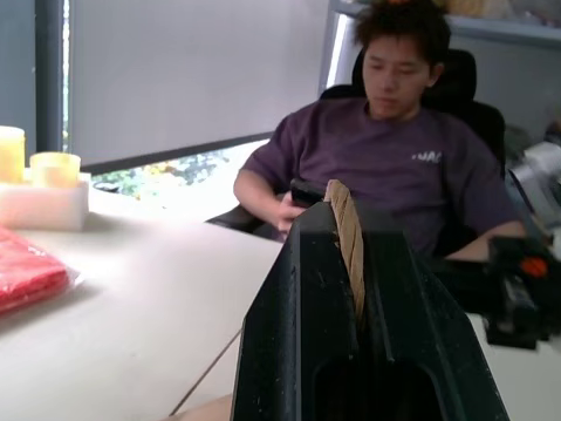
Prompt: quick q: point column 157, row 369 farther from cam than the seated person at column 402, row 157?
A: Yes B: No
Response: B

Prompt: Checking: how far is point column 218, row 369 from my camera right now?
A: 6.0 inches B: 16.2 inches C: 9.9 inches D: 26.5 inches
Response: B

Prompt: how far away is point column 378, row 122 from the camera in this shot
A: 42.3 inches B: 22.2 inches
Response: A

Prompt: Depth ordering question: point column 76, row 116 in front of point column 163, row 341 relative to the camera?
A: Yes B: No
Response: B

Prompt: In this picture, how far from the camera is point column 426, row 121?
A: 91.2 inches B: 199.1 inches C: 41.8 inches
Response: C

